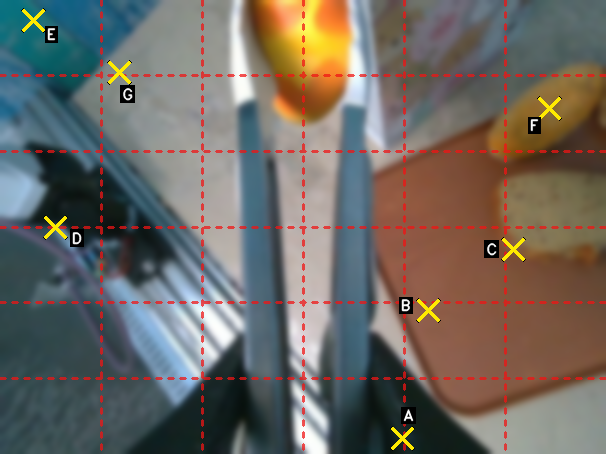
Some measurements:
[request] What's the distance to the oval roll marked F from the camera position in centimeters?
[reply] 35.3
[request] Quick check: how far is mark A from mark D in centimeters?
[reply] 62.5
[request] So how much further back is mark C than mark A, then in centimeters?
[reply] 31.9
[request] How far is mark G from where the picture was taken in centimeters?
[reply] 59.2
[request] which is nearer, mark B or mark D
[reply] mark B
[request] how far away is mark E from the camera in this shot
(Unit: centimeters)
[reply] 56.0
